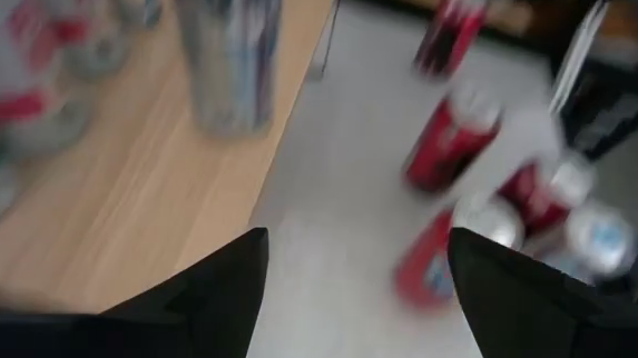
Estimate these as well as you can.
Operator: What's the distance to point (274, 36) from the camera position?
Robot: 0.203 meters
Operator: How much deeper does point (18, 142) sit in the image than point (588, 318)?
Robot: 0.135 meters
Operator: please estimate depth for point (164, 269)
Robot: 0.182 meters
